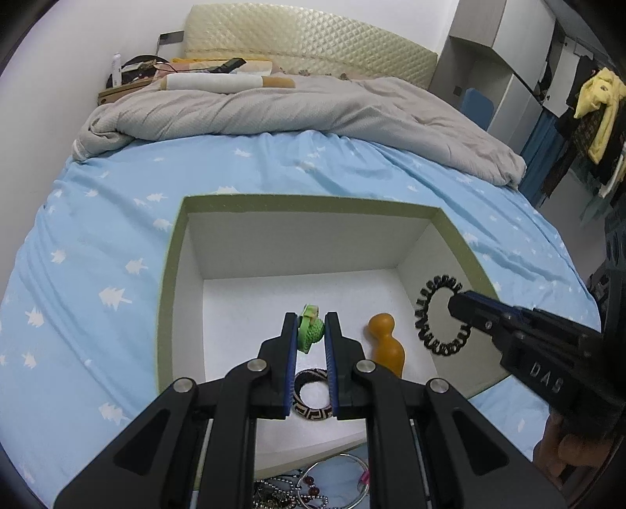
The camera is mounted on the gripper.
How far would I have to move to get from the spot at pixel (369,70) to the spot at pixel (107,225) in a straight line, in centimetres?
169.4 cm.
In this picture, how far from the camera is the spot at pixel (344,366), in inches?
3.3 in.
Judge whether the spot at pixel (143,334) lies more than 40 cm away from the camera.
No.
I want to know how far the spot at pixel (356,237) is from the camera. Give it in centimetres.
22.8 cm.
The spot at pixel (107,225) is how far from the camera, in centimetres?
24.4 cm.
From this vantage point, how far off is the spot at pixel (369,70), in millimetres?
1215 mm.
